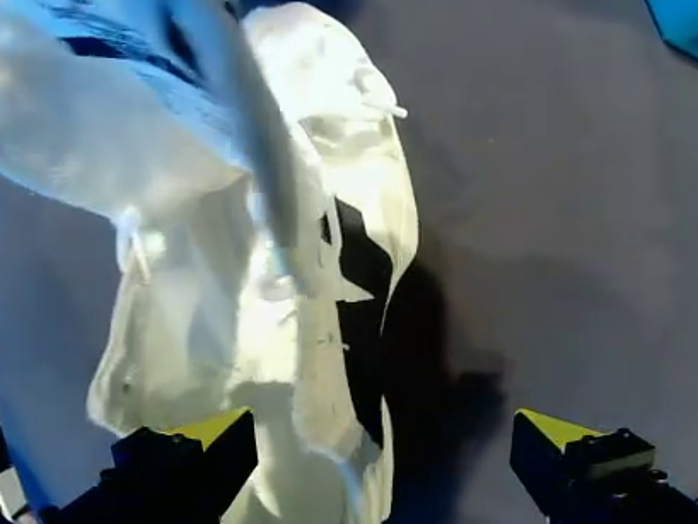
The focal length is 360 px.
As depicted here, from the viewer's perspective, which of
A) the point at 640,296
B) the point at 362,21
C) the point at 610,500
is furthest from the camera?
the point at 362,21

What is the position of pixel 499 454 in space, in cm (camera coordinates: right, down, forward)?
(8.5, 11.1, 17.2)

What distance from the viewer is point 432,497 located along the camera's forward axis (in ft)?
0.573

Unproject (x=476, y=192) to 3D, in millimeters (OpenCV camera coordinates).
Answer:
(68, -38, 181)

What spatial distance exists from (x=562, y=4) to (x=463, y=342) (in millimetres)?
258

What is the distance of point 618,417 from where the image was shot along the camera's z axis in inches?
6.48

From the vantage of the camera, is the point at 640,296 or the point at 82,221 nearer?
the point at 640,296

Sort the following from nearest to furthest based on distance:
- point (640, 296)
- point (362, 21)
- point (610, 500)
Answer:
point (610, 500)
point (640, 296)
point (362, 21)

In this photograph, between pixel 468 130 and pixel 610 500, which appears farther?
pixel 468 130

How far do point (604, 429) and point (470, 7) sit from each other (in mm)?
291

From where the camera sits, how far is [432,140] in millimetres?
185

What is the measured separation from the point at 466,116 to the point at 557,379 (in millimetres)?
159

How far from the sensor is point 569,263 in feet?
0.572

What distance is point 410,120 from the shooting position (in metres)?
0.187

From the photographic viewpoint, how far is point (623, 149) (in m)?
0.173

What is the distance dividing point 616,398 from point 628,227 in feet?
0.355

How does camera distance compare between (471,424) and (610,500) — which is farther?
(471,424)

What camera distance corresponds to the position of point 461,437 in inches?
6.90

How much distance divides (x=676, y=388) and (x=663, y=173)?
152mm

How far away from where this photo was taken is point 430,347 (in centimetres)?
18.0

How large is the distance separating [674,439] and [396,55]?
0.332 m

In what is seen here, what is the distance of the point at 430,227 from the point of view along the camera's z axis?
0.600ft

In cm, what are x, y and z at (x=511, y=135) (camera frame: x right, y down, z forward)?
(9.0, -7.4, 18.1)
